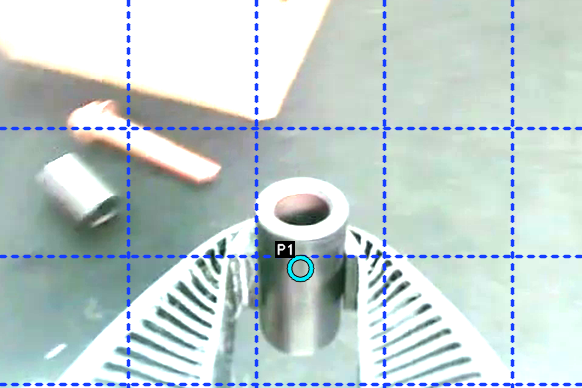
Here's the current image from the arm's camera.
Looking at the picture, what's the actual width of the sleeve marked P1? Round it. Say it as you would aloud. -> Two centimetres.
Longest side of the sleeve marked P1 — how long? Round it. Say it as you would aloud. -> Four centimetres.
